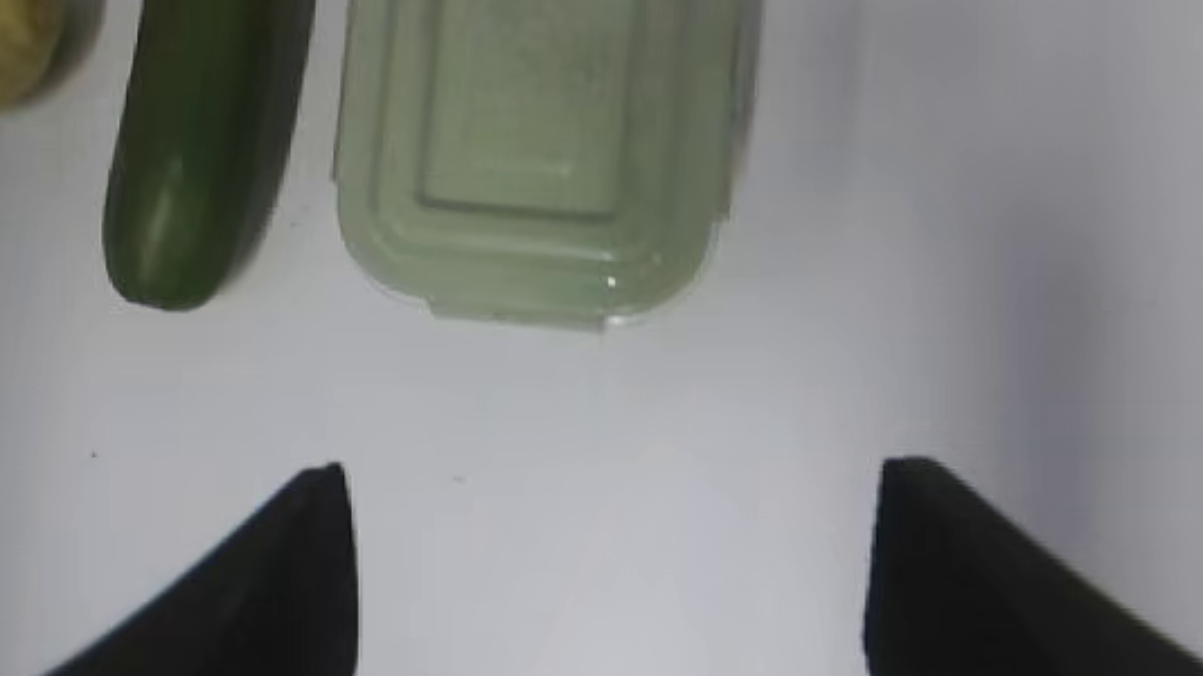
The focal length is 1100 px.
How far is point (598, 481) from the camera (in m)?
0.33
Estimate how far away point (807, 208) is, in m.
0.33
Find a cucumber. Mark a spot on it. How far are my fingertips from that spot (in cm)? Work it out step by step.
Where the fingertips would meet: pixel (609, 540), depth ≈ 12.1 cm
Cucumber: pixel (212, 43), depth ≈ 31.3 cm
Forward = object depth - fingertip depth = 31.3 - 12.1 = 19.2 cm
Right of the fingertips ≈ -11.3 cm
Down from the fingertips ≈ -10.0 cm
Distance = sqrt(forward^2 + right^2 + down^2) = sqrt(19.2^2 + (-11.3)^2 + (-10.0)^2) = 24.4 cm
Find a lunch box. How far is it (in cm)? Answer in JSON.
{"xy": [546, 57], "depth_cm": 28.1}
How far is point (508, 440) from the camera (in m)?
0.34
